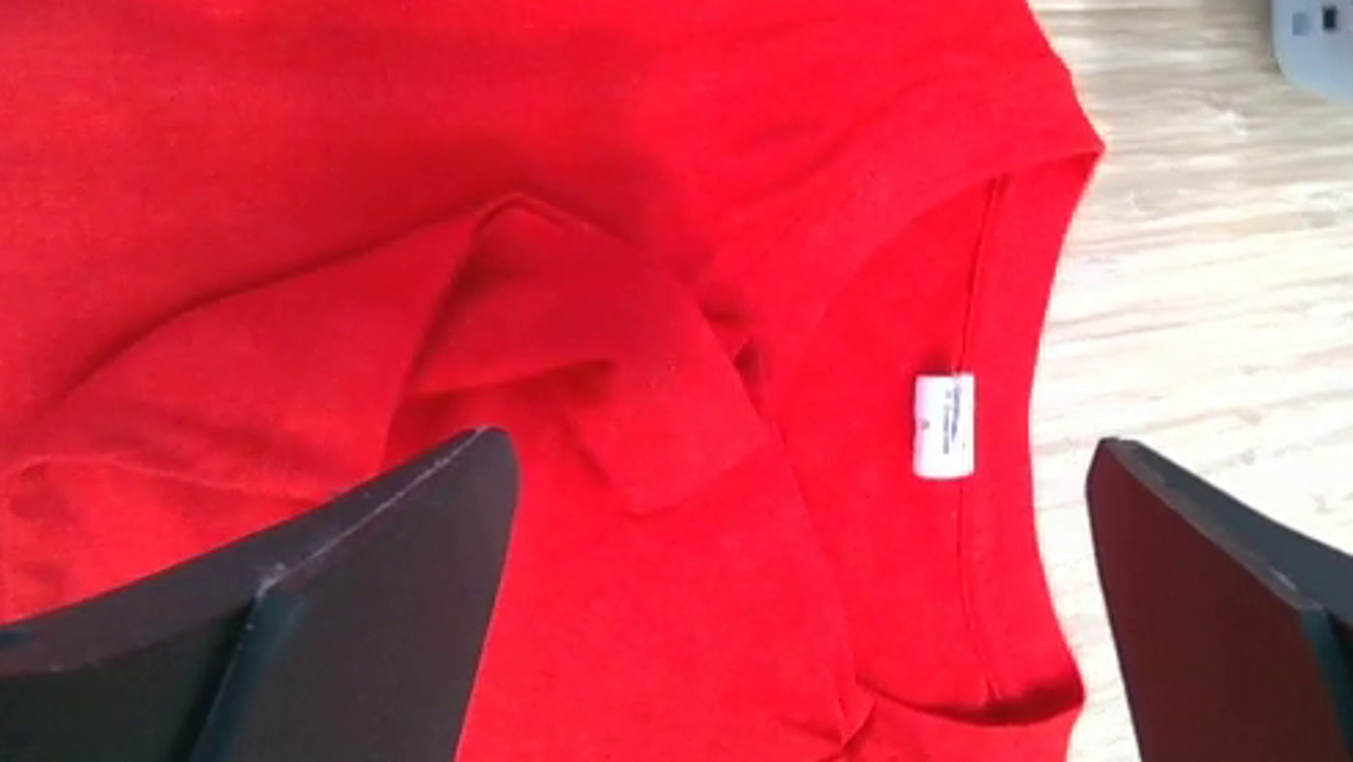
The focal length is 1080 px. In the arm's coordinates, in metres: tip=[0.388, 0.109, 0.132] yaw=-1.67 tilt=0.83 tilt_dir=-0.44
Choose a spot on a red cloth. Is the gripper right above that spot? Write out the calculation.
Red cloth: at (529, 56)
Where the gripper would land: (652, 369)
Gap right in the picture ~ -0.024 m
Gap up in the picture ~ 0.069 m
Picture right, in the arm's axes = (cos(yaw), sin(yaw)) = (cos(-1.67), sin(-1.67)) = (-0.099, -0.995)
Picture up, in the arm's axes = (-sin(yaw), cos(yaw)) = (0.995, -0.099)
Move = gap right * picture right + gap up * picture up = -0.024 * (-0.099, -0.995) + 0.069 * (0.995, -0.099) = (0.071, 0.017) m
Goal = tip + move = (0.388, 0.109) + (0.071, 0.017) = (0.459, 0.126) m
Length of the move = sqrt(0.071**2 + 0.017**2) = 0.073 m
Lined up (within 0.02 m)? 0.073 >= 0.02, so no
